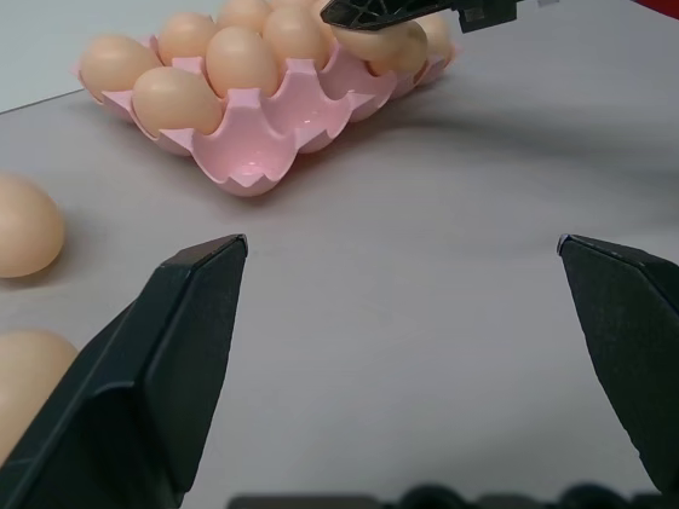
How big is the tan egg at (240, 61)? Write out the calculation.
Physical span ≈ 3.8 cm
Edge pixels: (206, 62), (275, 61)
Span in the image = √((275 − 206)² + (62 − 61)²) = 69 px
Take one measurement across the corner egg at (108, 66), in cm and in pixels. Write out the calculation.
Physical span ≈ 3.7 cm
Edge pixels: (84, 86), (139, 43)
Span in the image = √((139 − 84)² + (86 − 43)²) = 70 px
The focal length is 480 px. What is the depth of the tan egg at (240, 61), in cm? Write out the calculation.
Depth = focal length × physical span ÷ span in the image = 480 × 3.8 ÷ 69 = 26.4 cm
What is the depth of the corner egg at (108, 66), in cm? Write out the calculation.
Depth = focal length × physical span ÷ span in the image = 480 × 3.7 ÷ 70 = 25.4 cm
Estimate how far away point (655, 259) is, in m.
0.079
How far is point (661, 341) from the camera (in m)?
0.071
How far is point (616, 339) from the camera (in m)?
0.082
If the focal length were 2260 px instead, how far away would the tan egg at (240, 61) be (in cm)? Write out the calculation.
Depth = focal length × physical span ÷ span in the image = 2260 × 3.8 ÷ 69 = 124.5 cm
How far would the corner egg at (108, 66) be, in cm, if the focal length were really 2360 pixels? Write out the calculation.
Depth = focal length × physical span ÷ span in the image = 2360 × 3.7 ÷ 70 = 124.7 cm
